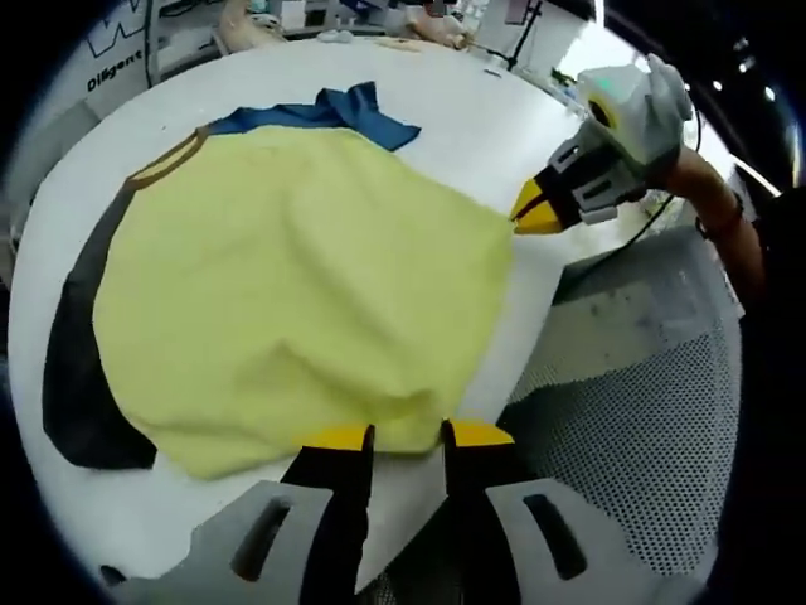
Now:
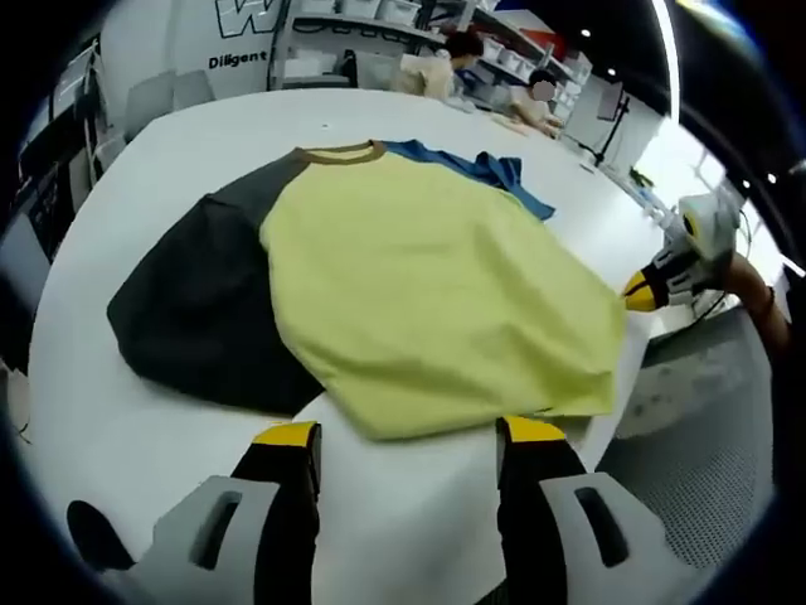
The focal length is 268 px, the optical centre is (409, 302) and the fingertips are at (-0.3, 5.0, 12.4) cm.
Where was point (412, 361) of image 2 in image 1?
[194, 411]
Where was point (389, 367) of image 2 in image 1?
[181, 421]
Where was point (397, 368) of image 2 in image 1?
[187, 421]
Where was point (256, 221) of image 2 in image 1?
[93, 294]
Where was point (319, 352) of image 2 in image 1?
[135, 417]
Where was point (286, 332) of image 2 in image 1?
[118, 404]
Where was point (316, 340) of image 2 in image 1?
[134, 407]
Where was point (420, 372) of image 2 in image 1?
[206, 421]
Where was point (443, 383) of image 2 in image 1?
[229, 428]
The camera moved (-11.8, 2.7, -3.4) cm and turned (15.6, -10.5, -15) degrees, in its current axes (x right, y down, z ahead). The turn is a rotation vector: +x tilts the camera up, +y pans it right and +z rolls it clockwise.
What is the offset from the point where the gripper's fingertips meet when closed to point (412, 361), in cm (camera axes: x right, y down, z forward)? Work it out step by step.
Same point in image 1: (194, 411)
Lens distortion: too large to triangulate
Depth ~ 14.7 cm
Right of the camera = (x - centre x) * depth / focal length = (412 - 409) * 14.7 / 268 = 0.2 cm
Down from the camera = (y - centre y) * depth / focal length = (361 - 302) * 14.7 / 268 = 3.2 cm
Offset = (right, down, depth) - fingertips = (0.2, 3.2, 14.7) - (-0.3, 5.0, 12.4) = (0.5, -1.8, 2.3) cm
Between the fingers? no
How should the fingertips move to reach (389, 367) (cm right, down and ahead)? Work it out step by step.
Same point in image 1: (181, 421)
Lens distortion: too large to triangulate
Depth ~ 14.0 cm
Right of the camera = (x - centre x) * depth / focal length = (389 - 409) * 14.0 / 268 = -1.0 cm
Down from the camera = (y - centre y) * depth / focal length = (367 - 302) * 14.0 / 268 = 3.4 cm
Offset = (right, down, depth) - fingertips = (-1.0, 3.4, 14.0) - (-0.3, 5.0, 12.4) = (-0.7, -1.6, 1.6) cm
Between the fingers? no
